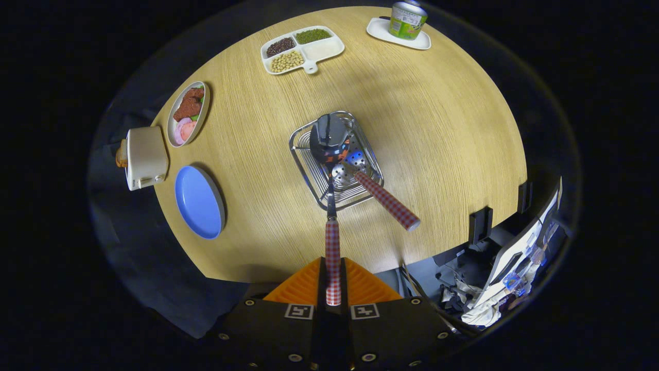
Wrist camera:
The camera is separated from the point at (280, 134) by 257 millimeters.
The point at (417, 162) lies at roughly 237 millimeters from the camera.
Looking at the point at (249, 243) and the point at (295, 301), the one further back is the point at (249, 243).
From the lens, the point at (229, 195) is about 309 millimeters away.
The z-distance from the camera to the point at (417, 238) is 276 millimeters.
